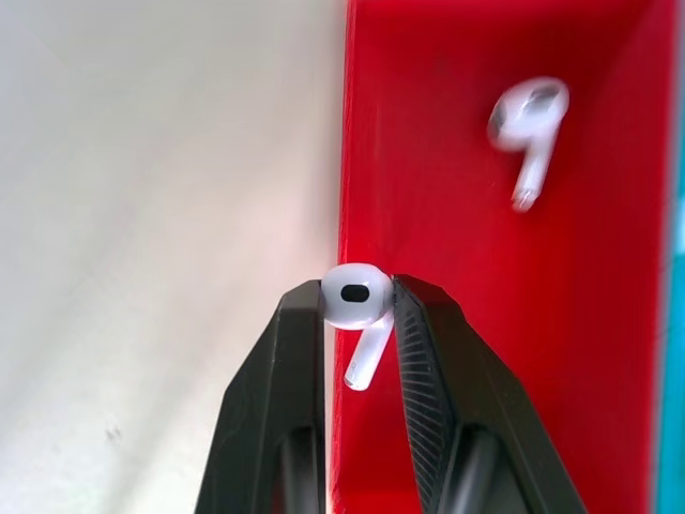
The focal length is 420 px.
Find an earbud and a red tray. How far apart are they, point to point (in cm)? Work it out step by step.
Earbud: pixel (527, 117), depth: about 15.6 cm
Red tray: pixel (412, 214), depth: about 17.1 cm
Gap in the image plane: about 5.3 cm
Depth gap = 17.1 - 15.6 = 1.5 cm
Distance = sqrt(gap in the image plane^2 + depth gap^2) = sqrt(5.3^2 + 1.5^2) = 5.5 cm
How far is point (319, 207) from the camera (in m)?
0.17
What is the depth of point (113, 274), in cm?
17.1
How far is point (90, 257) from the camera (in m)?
0.17
